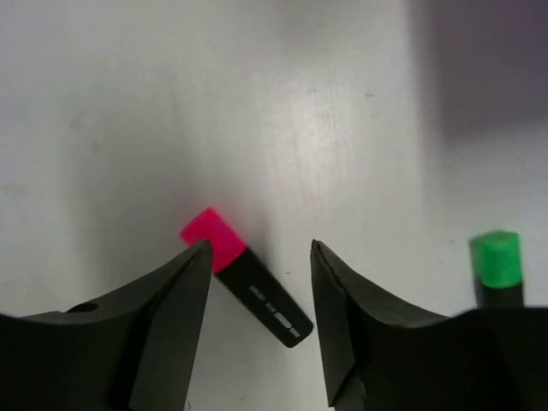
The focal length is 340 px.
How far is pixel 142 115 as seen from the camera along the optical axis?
192 mm

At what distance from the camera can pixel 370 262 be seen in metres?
0.22

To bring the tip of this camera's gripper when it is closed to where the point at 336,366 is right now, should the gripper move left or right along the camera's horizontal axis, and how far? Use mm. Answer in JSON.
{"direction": "right", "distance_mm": 23}

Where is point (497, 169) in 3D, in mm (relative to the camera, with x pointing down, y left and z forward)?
(-27, -147, 219)

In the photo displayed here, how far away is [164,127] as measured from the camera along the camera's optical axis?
19.4 centimetres

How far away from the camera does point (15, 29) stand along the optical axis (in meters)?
0.18

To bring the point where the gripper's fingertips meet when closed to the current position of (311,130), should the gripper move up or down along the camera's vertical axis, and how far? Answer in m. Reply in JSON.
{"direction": "up", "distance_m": 0.065}

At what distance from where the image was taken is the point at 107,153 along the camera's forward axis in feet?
0.64

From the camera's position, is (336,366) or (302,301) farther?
(302,301)

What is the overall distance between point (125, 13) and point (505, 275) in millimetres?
281

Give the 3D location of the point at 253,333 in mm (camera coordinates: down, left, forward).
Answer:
(82, 14, 224)

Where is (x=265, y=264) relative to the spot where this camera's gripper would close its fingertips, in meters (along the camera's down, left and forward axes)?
(0.018, -0.001, 0.066)

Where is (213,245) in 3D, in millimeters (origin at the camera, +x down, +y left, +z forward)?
(20, 35, 196)

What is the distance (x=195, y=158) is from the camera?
0.654 feet

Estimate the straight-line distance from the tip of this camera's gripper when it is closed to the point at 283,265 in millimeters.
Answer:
71

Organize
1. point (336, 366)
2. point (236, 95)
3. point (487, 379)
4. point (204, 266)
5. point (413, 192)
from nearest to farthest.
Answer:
point (487, 379), point (336, 366), point (204, 266), point (236, 95), point (413, 192)

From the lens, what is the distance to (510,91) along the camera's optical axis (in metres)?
0.21

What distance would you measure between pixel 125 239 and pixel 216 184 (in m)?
0.07

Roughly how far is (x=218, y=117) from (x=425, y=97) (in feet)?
0.42

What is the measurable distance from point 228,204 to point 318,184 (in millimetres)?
58

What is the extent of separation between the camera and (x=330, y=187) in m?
0.21

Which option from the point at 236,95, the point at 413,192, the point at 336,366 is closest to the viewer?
the point at 336,366

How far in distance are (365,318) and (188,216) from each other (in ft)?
0.51

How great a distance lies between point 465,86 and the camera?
20.7 cm

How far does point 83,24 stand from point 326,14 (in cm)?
13.5

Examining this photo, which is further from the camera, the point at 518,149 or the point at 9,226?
the point at 518,149
